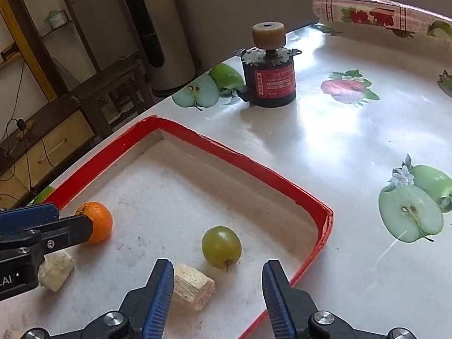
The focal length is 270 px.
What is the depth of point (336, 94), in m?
0.28
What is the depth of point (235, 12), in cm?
142.7
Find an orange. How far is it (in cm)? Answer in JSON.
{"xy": [96, 212], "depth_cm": 20.4}
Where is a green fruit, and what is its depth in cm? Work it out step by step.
Position in the image: (222, 248)
Endpoints: (208, 230), (233, 263)
Size in the image = sqrt((233 - 208)**2 + (263 - 230)**2) = 41 px
True size ~ 2.7 cm
Distance from the camera = focal length * true size / size in the image = 270 * 2.7 / 41 = 17.8 cm
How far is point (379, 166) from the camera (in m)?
0.21
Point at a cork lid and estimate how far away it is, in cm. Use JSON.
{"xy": [269, 34], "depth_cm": 22.9}
